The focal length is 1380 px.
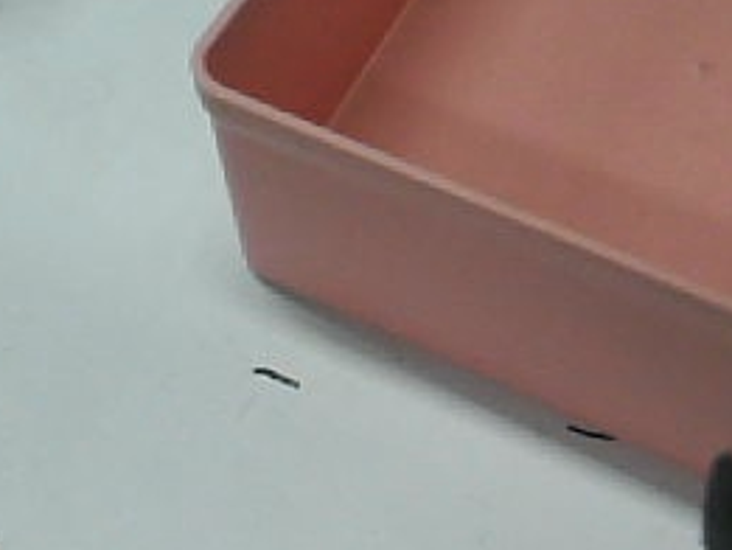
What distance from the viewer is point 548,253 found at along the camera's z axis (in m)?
0.35

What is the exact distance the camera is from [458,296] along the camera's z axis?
0.39 metres

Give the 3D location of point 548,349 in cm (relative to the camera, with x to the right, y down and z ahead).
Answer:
(5.1, 2.1, 39.3)

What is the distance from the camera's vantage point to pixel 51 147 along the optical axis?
1.562ft

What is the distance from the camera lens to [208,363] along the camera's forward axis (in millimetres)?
433

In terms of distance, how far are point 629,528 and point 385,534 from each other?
0.234 feet

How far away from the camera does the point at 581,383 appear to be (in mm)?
401

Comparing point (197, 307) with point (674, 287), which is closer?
point (674, 287)

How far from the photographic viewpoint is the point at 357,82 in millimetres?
491

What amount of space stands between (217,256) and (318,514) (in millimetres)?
96

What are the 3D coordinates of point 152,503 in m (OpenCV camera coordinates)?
(-0.063, 0.067, 0.408)

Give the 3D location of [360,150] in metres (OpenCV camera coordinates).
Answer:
(-0.001, -0.032, 0.353)

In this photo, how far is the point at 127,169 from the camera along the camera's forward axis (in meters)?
0.47

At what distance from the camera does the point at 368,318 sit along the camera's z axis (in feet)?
1.42

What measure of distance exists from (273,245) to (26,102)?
4.91 inches

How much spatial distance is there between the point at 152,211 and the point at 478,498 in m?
0.15

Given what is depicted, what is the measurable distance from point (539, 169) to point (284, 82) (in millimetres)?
99

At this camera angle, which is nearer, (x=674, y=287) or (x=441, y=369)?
(x=674, y=287)

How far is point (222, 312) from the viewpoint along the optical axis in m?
0.44

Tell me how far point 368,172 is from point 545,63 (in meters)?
0.16
